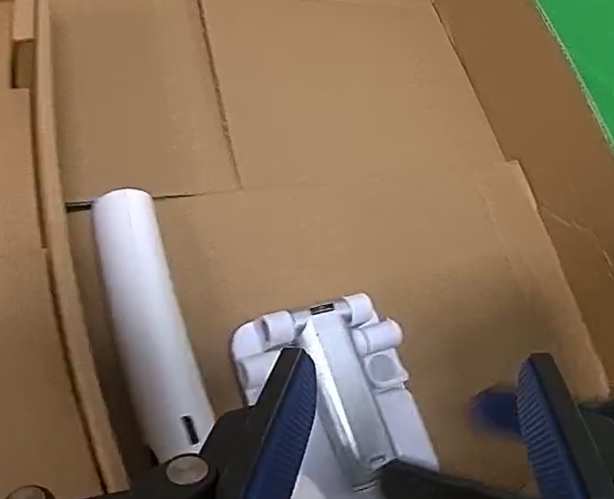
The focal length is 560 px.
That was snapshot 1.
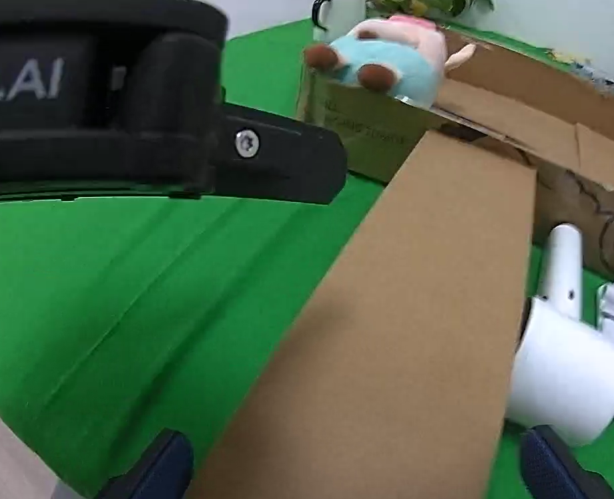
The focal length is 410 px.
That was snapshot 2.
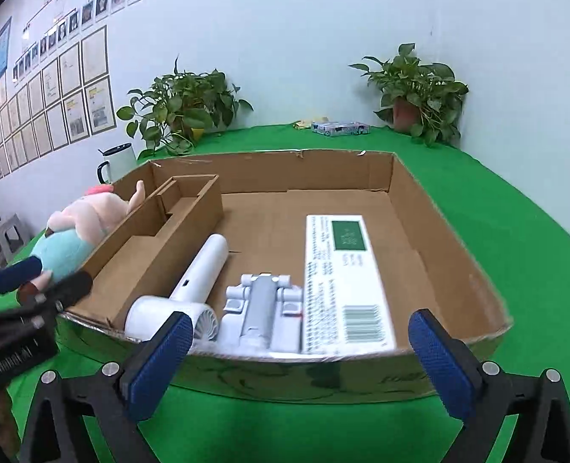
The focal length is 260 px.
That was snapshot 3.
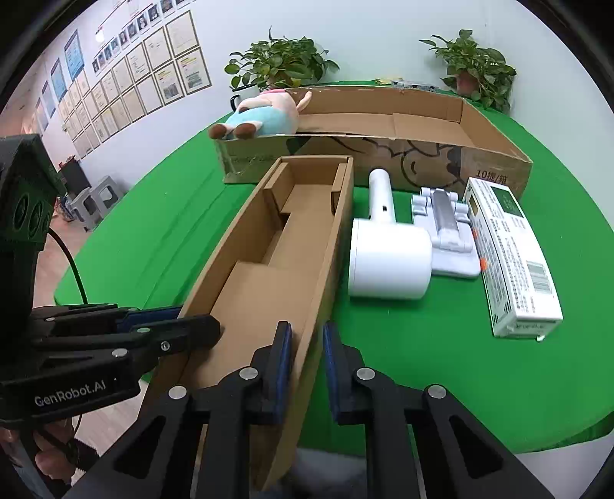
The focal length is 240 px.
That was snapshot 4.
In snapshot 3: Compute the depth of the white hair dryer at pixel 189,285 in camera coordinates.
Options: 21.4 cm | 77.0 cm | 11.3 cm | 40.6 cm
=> 21.4 cm
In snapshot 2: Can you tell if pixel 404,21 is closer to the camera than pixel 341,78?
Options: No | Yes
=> No
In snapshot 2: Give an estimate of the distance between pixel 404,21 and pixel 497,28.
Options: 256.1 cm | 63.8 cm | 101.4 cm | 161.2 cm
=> 101.4 cm
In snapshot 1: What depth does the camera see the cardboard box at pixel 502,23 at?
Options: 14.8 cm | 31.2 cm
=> 31.2 cm
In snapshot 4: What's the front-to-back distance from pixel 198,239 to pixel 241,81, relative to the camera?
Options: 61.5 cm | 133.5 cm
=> 61.5 cm
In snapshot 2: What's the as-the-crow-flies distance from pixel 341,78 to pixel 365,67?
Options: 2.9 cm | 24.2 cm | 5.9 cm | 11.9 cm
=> 2.9 cm
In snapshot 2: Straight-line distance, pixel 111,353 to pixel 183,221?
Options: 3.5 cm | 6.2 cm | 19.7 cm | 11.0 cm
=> 11.0 cm
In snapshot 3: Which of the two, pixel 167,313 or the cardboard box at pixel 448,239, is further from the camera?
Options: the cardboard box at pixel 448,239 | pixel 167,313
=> the cardboard box at pixel 448,239
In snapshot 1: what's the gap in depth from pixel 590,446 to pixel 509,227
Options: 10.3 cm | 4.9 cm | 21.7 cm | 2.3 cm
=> 21.7 cm
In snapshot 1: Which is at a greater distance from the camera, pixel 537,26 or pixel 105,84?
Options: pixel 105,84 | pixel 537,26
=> pixel 537,26
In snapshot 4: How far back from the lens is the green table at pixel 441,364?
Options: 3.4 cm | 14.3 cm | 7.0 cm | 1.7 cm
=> 14.3 cm
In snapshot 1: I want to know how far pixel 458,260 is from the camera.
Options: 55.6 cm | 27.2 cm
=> 27.2 cm
